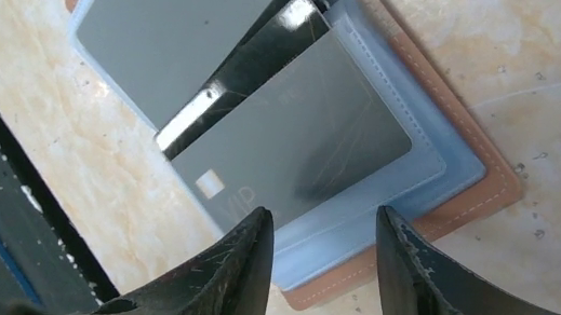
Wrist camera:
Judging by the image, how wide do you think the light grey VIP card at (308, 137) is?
4.2 centimetres
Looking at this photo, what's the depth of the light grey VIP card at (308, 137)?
14.9 centimetres
